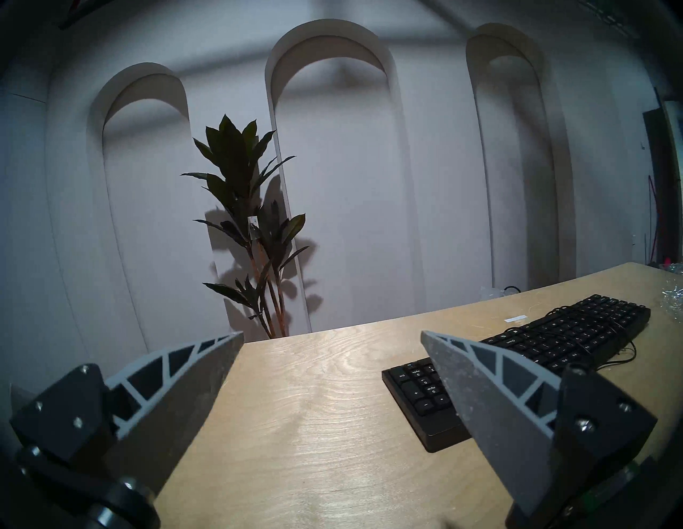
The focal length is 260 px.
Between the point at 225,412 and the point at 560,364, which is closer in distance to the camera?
the point at 560,364

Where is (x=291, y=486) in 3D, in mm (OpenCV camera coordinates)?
(-44, 208, 212)

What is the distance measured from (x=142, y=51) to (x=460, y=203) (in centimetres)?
241.0

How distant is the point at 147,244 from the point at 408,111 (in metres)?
2.034

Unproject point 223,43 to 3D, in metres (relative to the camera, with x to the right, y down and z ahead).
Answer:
(-0.728, -1.391, 1.394)

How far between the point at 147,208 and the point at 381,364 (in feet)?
6.721

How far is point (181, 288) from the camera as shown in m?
1.835

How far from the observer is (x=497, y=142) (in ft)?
5.997

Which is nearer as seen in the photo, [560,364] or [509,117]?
[560,364]

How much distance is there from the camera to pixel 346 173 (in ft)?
5.835

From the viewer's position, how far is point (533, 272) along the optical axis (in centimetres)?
201.7

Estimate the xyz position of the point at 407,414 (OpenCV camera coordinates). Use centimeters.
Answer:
(7.5, 16.5, 26.9)

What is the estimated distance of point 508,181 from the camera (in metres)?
1.879

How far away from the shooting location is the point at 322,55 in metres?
1.634

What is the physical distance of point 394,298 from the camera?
1.937 metres

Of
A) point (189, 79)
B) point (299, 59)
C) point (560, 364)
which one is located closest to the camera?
point (560, 364)

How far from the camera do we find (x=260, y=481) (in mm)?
219

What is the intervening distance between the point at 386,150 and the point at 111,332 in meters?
2.427

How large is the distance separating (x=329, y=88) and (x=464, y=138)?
963 mm

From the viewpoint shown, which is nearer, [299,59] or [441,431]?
[441,431]

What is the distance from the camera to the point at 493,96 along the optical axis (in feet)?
5.799

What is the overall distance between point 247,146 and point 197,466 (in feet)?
4.411

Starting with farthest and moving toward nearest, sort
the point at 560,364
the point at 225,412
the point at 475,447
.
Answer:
the point at 225,412 > the point at 560,364 > the point at 475,447
